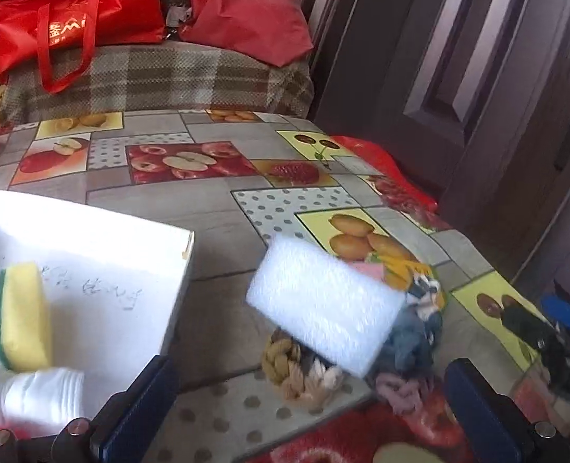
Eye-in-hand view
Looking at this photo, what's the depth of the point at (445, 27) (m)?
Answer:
0.618 m
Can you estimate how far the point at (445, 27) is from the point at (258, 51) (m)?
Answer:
0.469 m
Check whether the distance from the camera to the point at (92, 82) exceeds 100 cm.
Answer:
no
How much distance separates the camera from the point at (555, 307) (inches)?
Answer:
7.8 in
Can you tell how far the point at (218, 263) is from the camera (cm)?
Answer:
25.8 cm
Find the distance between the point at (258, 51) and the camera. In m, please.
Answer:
0.625 m
